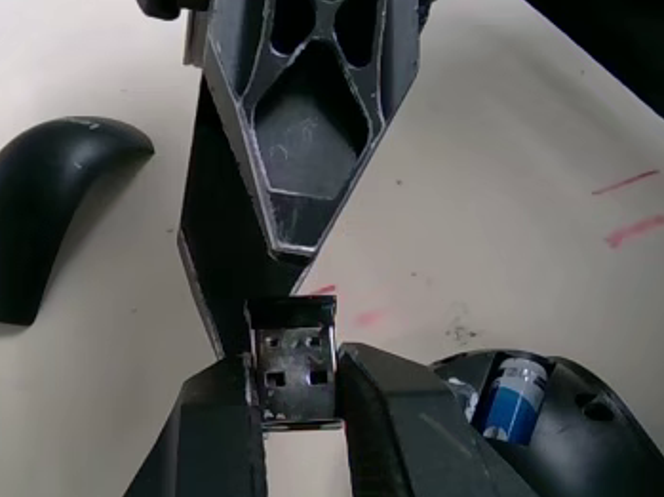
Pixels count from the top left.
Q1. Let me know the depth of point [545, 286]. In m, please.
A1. 0.244

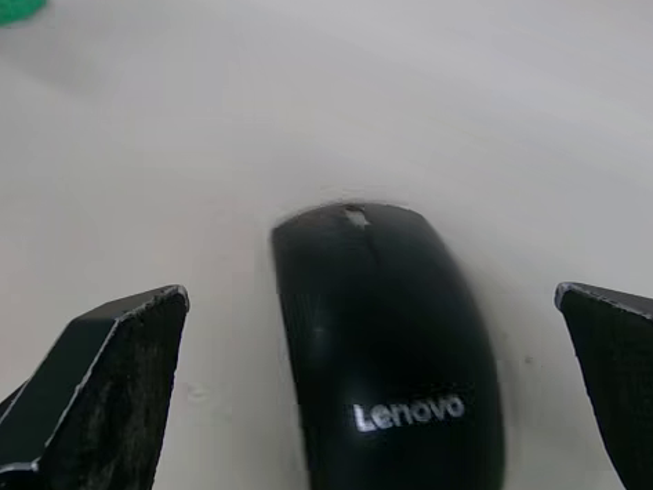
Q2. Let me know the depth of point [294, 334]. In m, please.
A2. 0.150

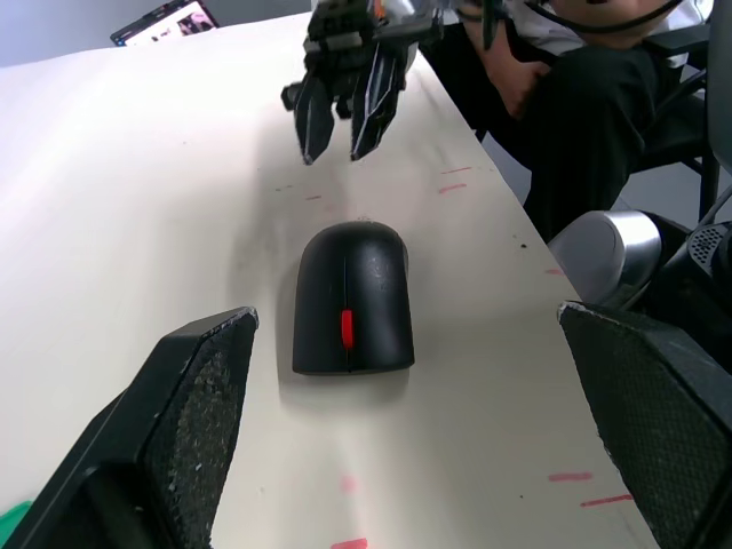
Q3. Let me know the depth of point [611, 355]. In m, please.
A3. 0.082

